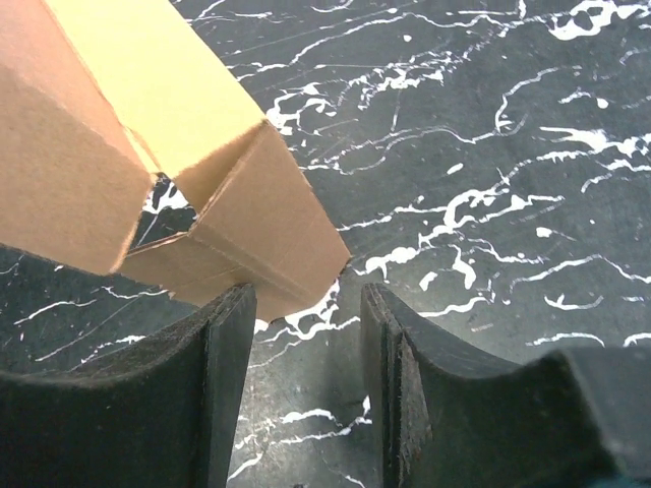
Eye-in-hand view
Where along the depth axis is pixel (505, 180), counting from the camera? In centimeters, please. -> 23 cm
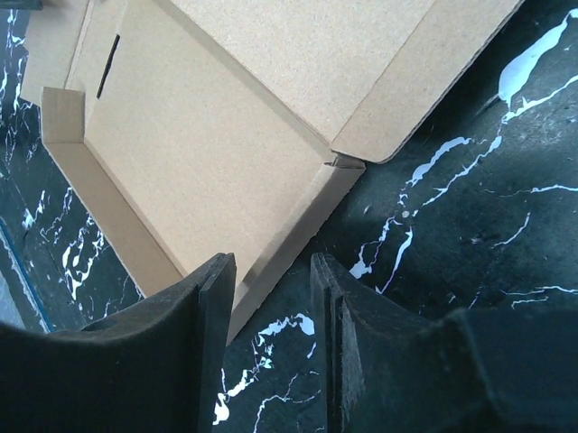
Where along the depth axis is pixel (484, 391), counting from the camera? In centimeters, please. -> 3 cm
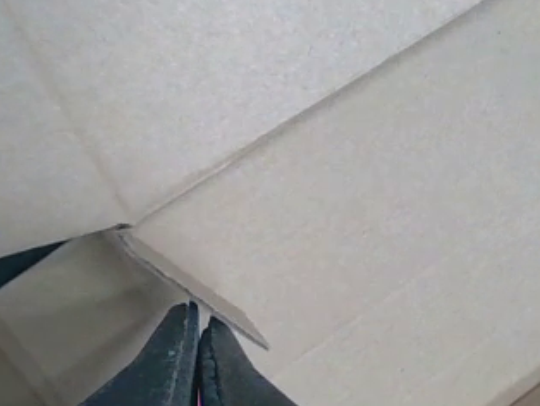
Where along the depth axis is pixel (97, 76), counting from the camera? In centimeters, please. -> 12 cm
